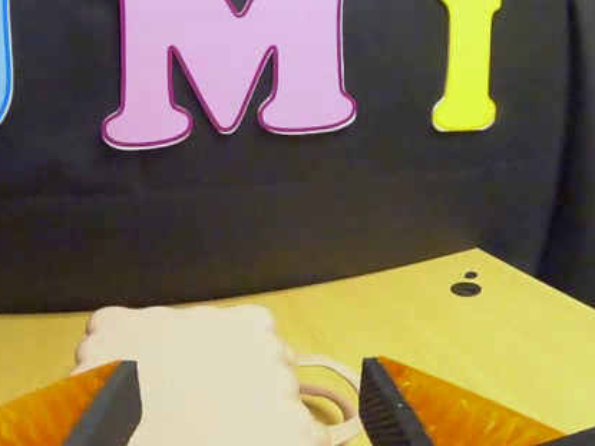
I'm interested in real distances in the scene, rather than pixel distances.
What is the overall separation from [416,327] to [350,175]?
0.291 metres

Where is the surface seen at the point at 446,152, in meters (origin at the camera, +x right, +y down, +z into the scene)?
(0.259, -0.131, 0.767)

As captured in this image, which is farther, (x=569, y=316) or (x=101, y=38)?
(x=569, y=316)

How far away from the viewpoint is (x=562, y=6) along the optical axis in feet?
2.534

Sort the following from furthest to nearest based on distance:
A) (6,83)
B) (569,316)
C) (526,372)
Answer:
(569,316) > (526,372) > (6,83)

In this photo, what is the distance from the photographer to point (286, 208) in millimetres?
709

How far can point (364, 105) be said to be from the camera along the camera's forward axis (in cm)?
66.8

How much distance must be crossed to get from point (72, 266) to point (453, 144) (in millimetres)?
663

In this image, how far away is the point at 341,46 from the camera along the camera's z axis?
618 millimetres

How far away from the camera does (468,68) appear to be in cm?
71.6

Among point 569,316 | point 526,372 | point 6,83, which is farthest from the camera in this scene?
point 569,316

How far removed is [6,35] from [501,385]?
802 mm

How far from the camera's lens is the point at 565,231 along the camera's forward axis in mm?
952

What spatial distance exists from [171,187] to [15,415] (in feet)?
1.793

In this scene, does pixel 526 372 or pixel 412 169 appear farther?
pixel 412 169

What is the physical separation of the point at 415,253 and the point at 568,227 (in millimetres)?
412

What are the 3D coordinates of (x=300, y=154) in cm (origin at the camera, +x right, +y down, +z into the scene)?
(0.4, -11.2, 66.4)

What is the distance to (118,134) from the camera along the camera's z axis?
1.811 ft

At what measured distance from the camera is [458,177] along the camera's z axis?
80.4 cm

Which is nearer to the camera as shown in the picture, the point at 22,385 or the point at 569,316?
the point at 22,385

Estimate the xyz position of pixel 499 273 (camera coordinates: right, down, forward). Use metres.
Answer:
(0.391, 0.121, 0.839)

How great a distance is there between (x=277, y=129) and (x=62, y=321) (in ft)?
1.630

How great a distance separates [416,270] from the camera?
34.71 inches
